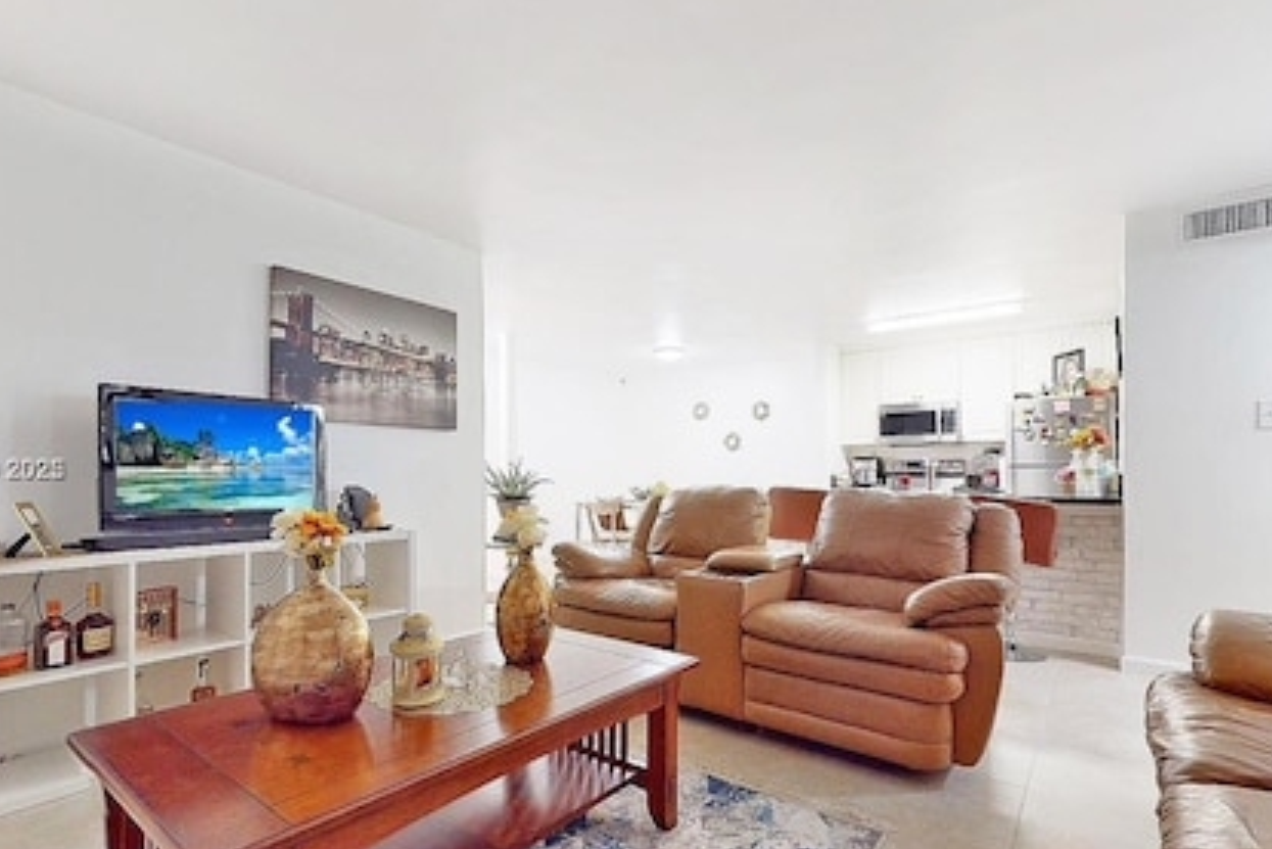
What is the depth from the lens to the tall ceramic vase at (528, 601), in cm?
184.8
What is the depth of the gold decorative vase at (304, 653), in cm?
141.0
